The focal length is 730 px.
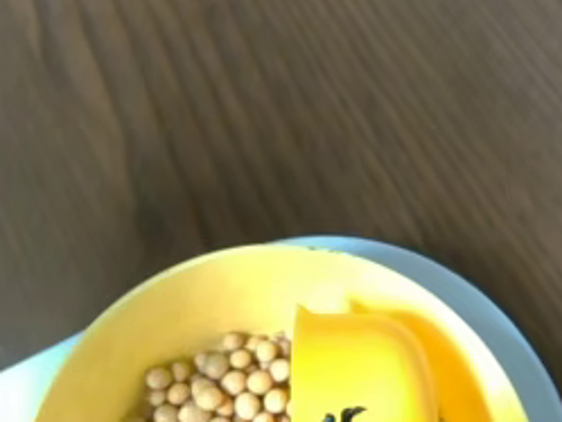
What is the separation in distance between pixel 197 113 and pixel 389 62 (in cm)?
8.1

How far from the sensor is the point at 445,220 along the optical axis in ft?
0.897

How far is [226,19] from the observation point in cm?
31.3

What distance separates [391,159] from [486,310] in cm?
8.4

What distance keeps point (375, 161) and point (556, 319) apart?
0.288ft

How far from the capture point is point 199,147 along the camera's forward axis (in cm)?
28.9

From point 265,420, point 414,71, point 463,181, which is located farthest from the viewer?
point 414,71

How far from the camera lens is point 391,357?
153mm

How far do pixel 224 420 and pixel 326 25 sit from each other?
178 millimetres

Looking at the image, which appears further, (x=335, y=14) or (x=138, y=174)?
(x=335, y=14)

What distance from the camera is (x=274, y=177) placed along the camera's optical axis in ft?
0.927

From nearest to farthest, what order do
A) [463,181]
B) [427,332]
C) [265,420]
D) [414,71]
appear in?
[427,332], [265,420], [463,181], [414,71]

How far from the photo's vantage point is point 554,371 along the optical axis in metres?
0.250

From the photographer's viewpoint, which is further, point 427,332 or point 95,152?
point 95,152

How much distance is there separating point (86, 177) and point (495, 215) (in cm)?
15.6

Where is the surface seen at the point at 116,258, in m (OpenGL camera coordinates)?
(-0.061, -0.018, -0.272)

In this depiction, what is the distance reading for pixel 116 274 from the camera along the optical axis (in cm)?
26.9

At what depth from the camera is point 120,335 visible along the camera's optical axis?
0.183 meters

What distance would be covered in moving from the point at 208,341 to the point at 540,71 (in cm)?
18.0

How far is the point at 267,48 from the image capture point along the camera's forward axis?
1.004 ft

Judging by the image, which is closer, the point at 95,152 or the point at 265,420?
the point at 265,420

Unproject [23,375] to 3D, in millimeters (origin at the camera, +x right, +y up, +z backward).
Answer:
(-82, -53, -232)

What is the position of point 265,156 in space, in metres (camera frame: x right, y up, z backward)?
(-0.006, 0.021, -0.286)
